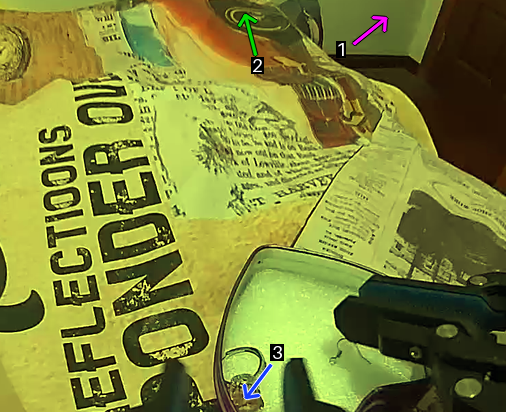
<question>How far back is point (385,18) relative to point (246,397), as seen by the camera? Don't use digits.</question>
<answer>One hundred seventy-three centimetres</answer>
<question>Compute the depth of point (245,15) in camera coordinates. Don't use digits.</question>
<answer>Sixty-five centimetres</answer>
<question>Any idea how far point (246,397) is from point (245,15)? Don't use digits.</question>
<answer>Sixty-four centimetres</answer>
